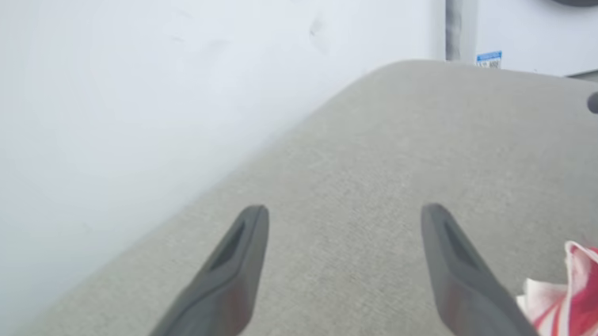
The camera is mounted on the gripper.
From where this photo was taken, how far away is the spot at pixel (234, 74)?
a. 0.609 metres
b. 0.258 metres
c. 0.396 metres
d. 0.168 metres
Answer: a. 0.609 metres
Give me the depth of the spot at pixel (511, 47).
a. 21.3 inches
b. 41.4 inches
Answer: b. 41.4 inches
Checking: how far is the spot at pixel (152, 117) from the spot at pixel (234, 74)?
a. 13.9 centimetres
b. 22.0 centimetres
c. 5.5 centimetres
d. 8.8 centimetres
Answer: a. 13.9 centimetres
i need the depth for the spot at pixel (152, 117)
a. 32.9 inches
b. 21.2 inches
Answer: b. 21.2 inches
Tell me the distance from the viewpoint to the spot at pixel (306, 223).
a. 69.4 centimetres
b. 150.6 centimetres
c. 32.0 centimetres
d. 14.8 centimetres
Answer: c. 32.0 centimetres
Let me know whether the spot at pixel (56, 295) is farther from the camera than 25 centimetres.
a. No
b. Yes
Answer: b. Yes
